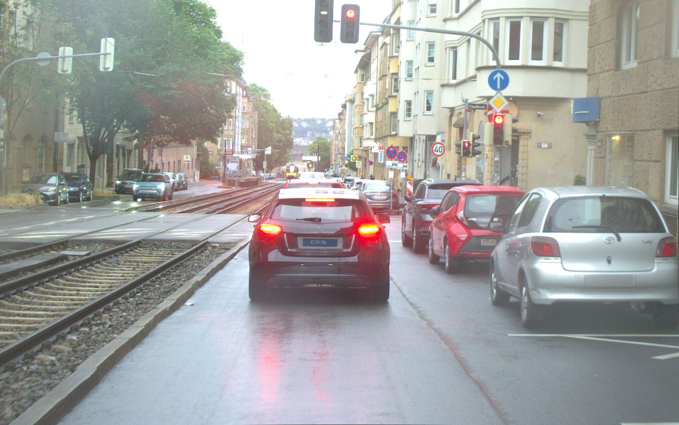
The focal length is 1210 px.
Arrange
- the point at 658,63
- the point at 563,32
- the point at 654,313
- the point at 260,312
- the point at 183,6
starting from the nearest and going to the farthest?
the point at 654,313
the point at 260,312
the point at 658,63
the point at 563,32
the point at 183,6

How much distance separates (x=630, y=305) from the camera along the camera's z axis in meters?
12.6

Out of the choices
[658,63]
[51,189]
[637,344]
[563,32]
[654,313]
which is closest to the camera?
[637,344]

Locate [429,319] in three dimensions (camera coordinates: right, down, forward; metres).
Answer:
(1.00, 1.20, 13.21)

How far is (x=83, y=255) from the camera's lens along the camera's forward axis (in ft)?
73.6

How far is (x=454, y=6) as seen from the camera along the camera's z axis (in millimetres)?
67098

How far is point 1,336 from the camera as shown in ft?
39.3

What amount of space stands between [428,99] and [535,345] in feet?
191

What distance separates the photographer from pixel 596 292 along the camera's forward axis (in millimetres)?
12269

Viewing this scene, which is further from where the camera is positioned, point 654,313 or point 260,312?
point 260,312

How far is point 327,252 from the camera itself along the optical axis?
14.6 meters

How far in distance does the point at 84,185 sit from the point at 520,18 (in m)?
25.3

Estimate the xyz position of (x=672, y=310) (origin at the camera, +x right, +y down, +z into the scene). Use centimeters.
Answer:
(347, 105, 1258)

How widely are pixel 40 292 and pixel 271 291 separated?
3416 millimetres

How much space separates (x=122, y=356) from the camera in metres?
9.97

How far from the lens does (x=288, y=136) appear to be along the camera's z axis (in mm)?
14623

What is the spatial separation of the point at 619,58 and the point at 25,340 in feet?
64.0

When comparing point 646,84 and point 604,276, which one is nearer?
point 604,276

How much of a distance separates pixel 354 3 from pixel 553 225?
817 inches

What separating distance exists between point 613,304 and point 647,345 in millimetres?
553

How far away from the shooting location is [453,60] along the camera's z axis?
2651 inches

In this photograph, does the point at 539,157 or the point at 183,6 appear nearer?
the point at 539,157

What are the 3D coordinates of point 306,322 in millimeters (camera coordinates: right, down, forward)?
(-319, 1190, 12750)
